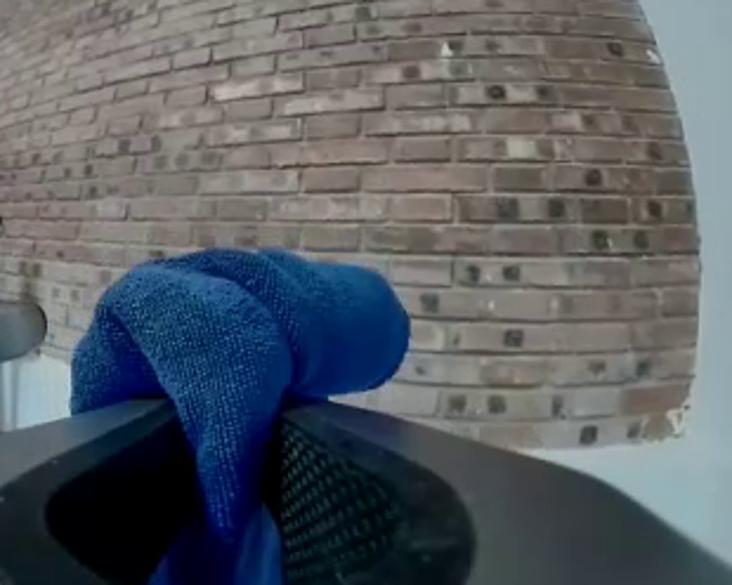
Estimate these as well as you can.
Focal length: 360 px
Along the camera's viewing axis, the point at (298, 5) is 25 in out.
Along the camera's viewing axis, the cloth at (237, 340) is 4 in out.
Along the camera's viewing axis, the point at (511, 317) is 26 in out.
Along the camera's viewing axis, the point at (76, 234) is 26 in out.
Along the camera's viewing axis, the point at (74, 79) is 25 in out.
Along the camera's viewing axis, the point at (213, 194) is 26 in out.
